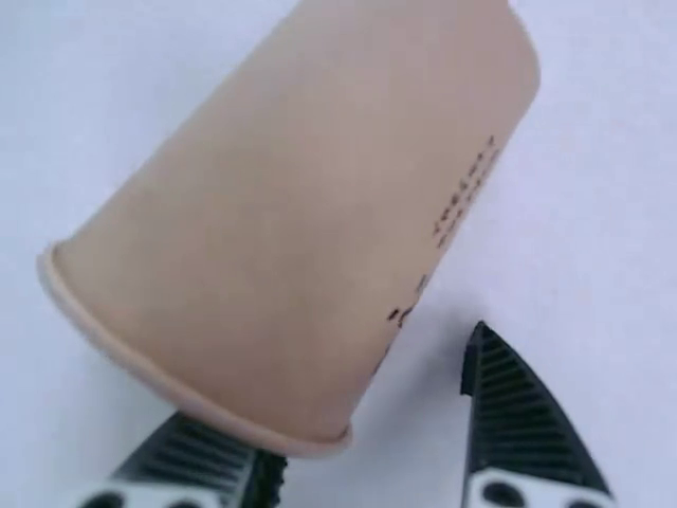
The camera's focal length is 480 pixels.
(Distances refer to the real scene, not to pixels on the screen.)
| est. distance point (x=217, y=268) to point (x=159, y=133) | 4 inches |
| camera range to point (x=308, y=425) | 4 inches |
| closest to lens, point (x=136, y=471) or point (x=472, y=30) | point (x=136, y=471) |
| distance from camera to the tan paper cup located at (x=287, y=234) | 4 inches |
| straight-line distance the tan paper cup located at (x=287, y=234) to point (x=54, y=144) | 5 inches |
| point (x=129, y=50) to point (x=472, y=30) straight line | 4 inches |
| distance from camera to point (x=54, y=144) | 7 inches |
